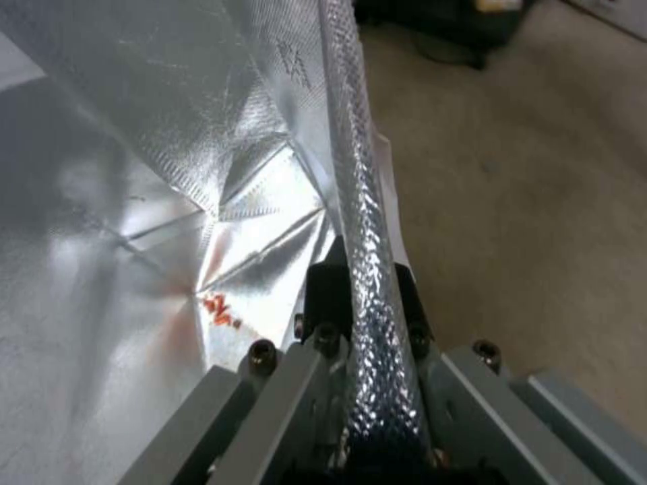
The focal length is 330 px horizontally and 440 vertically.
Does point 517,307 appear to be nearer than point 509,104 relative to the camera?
Yes

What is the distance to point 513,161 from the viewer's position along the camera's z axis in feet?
1.90

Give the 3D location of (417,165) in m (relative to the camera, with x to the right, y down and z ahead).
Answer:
(0.167, -0.110, 0.582)

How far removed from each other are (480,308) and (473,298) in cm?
1.4

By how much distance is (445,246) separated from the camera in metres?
0.49

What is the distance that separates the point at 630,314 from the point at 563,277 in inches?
3.18

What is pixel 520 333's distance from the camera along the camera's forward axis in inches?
16.55

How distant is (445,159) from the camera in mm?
587

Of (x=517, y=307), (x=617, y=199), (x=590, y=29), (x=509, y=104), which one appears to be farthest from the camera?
(x=590, y=29)

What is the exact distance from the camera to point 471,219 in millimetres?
515

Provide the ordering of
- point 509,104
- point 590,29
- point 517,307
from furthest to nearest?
point 590,29 → point 509,104 → point 517,307

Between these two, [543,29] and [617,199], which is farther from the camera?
[543,29]

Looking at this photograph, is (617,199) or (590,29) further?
(590,29)

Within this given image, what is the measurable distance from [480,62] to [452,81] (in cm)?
9.3

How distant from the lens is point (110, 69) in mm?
210

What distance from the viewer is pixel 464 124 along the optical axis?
2.066 feet

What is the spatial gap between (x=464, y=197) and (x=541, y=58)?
0.42m

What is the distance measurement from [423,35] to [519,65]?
0.728 ft

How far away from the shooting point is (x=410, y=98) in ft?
2.21

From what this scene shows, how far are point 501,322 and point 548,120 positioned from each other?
39.0 centimetres

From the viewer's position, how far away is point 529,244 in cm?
49.0

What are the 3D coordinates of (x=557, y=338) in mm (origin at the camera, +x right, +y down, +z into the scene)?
(300, 87, 416)

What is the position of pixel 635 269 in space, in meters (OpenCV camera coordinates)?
(0.446, 0.023, 0.462)
